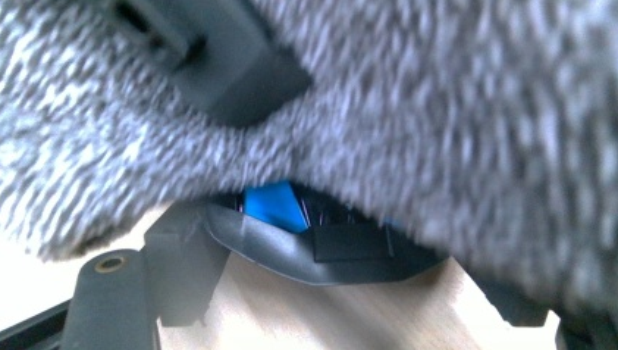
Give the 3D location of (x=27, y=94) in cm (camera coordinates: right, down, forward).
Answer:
(-4.2, -1.2, 4.7)

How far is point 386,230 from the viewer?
2.73 inches

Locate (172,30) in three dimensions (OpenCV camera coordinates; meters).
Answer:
(-0.018, -0.019, 0.042)

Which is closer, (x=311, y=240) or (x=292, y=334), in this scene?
(x=311, y=240)

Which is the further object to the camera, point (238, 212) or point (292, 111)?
point (238, 212)

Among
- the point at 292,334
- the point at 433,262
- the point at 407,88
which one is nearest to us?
the point at 407,88

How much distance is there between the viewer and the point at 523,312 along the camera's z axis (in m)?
0.065

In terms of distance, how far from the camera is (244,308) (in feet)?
0.316

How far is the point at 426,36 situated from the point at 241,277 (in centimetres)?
8.8

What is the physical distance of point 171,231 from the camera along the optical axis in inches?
2.74

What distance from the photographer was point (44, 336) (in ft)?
0.201

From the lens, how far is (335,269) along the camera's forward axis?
0.065 metres

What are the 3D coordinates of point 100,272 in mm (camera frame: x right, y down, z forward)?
(-42, 20, 64)

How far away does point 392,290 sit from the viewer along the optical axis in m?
0.098

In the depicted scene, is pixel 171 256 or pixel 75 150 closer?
pixel 75 150

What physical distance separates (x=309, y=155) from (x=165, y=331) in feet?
0.246

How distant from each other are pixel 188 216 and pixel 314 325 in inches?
1.93

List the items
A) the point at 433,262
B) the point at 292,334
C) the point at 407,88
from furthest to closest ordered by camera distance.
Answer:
the point at 292,334, the point at 433,262, the point at 407,88

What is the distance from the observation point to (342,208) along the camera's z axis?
0.077 m

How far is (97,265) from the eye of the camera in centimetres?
6.6

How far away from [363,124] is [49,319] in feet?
0.226
